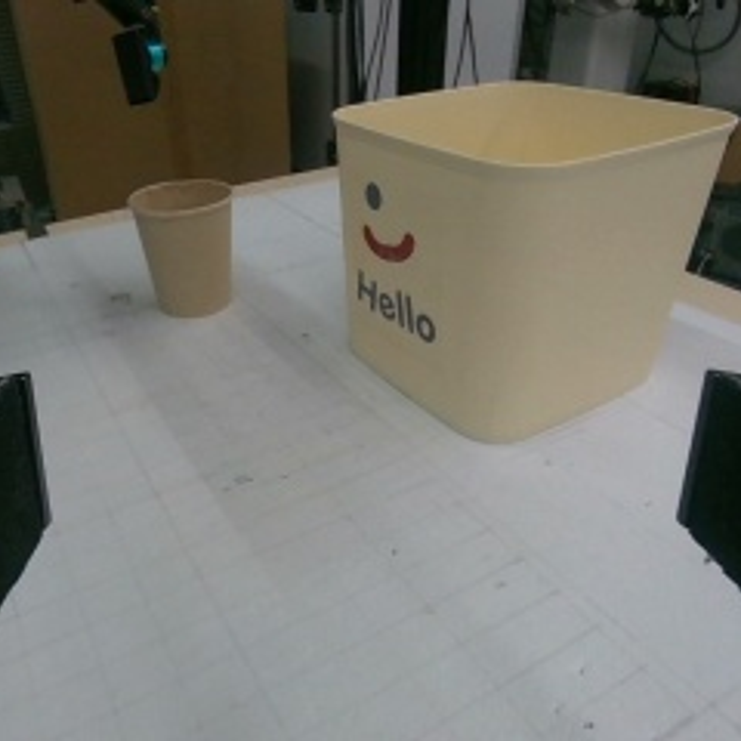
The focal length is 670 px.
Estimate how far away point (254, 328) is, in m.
0.46
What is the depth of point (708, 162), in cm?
31.0
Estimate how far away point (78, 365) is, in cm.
42.9
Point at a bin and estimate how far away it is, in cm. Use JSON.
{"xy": [523, 186], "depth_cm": 26.9}
